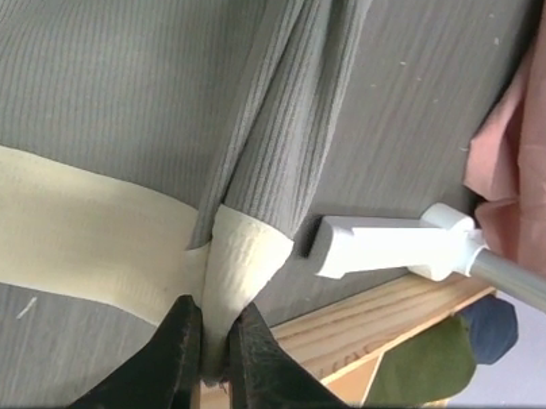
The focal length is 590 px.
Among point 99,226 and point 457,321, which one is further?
point 457,321

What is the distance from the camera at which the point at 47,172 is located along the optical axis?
152 millimetres

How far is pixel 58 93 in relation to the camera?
0.502ft

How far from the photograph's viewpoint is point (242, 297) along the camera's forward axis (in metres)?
0.125

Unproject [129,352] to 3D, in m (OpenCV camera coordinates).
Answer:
(-0.067, 0.069, 0.263)

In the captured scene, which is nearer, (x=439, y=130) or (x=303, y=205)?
(x=303, y=205)

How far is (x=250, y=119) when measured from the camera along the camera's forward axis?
12.9cm

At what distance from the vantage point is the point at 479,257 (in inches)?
17.68

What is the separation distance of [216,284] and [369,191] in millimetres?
263

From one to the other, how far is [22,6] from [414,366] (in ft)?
1.172

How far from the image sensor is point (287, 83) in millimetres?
128

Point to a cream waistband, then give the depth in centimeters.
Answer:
(2, 217), 15.3 centimeters

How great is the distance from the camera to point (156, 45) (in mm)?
158

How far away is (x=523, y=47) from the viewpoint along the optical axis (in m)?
0.472

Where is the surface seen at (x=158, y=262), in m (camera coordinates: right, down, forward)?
(-0.030, 0.015, 0.150)

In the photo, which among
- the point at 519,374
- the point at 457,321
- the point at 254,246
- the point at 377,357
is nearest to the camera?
the point at 254,246

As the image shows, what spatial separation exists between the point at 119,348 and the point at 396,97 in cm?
21.2

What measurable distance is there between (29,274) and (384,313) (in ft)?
0.967
